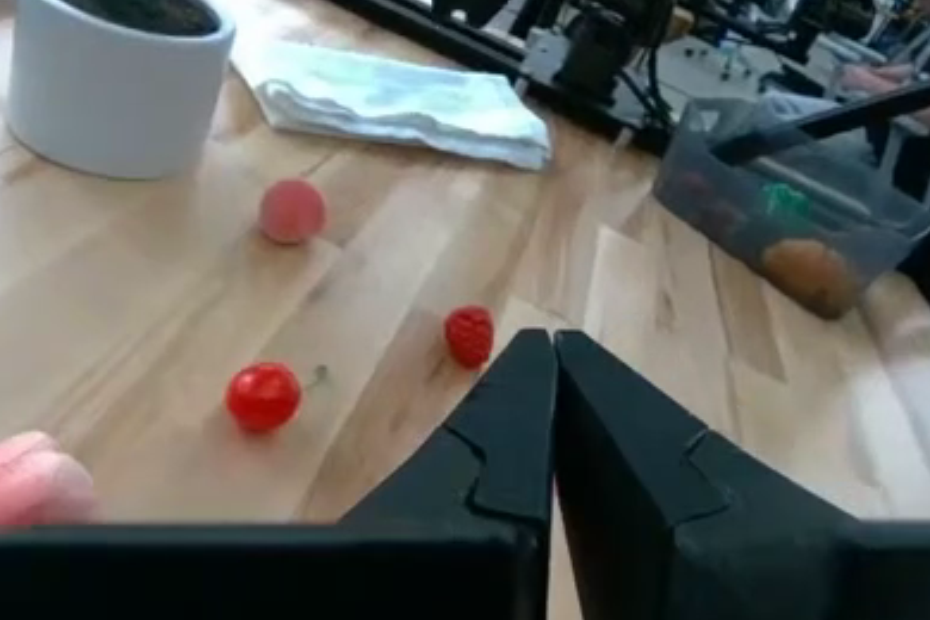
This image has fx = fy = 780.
To find the red berry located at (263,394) in a copy of this photo rotated 180 degrees, should you look on the left or right?
Answer: Right.
To tow the red berry further from the centre of the photo, which side of it should the rope be tied to, right or left?
Answer: Left.
